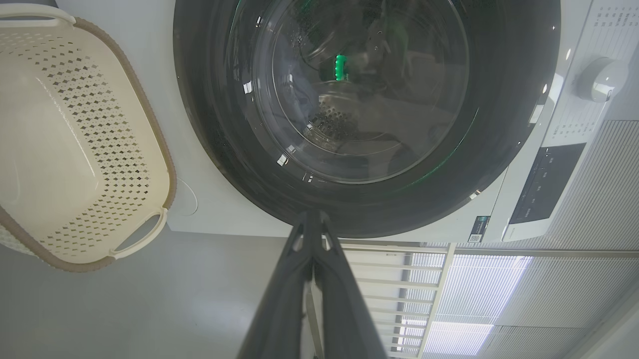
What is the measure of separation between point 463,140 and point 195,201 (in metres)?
0.477

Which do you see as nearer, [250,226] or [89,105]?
[89,105]

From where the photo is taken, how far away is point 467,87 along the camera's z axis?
0.970ft

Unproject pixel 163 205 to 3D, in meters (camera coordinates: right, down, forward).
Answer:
(-0.264, 0.055, 0.406)

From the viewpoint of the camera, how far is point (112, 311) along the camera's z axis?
415mm

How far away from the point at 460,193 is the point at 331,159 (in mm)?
197

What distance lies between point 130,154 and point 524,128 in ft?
1.894

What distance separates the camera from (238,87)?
1.081 feet

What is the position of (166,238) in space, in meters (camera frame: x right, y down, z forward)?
(-0.345, 0.148, 0.542)

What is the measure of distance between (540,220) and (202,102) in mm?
591

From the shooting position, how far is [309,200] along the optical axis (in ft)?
1.309

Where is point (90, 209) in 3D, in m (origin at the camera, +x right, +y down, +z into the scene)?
(-0.386, 0.061, 0.395)

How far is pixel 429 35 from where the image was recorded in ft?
0.977

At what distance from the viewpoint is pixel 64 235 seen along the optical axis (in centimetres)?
33.6

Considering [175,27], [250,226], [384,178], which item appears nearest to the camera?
[175,27]

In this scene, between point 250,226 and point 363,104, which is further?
point 250,226

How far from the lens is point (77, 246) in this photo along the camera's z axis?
0.322m

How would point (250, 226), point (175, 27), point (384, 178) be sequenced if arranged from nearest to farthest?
point (175, 27), point (384, 178), point (250, 226)

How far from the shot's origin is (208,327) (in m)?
0.687

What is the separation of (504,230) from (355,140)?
32.8 cm

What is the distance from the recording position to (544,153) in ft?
1.155

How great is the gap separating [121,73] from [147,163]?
5.75 inches

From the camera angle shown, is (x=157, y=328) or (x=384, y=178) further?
(x=157, y=328)
